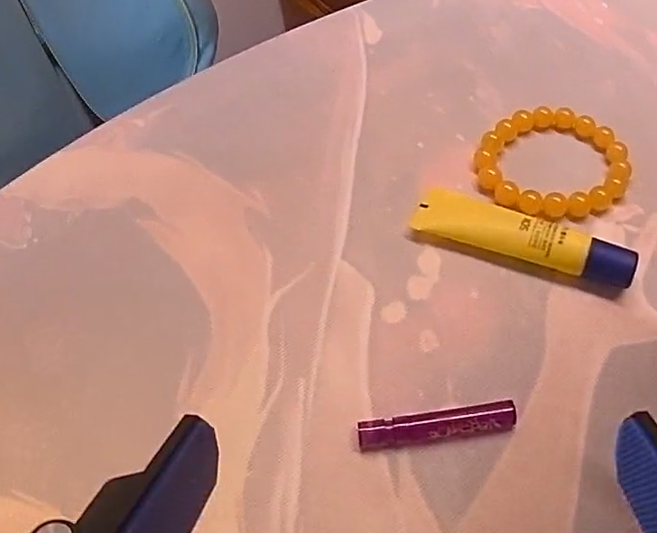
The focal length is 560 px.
What depth would a depth sensor at the camera report for the point at (x=396, y=429)?
Answer:
19.6 cm
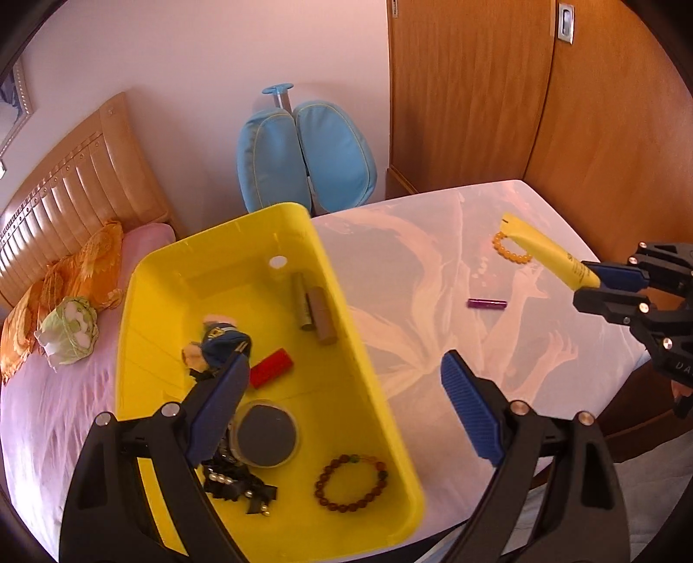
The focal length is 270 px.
What depth would a depth sensor at the camera report for the point at (x=276, y=170)?
Answer:
72.2 cm
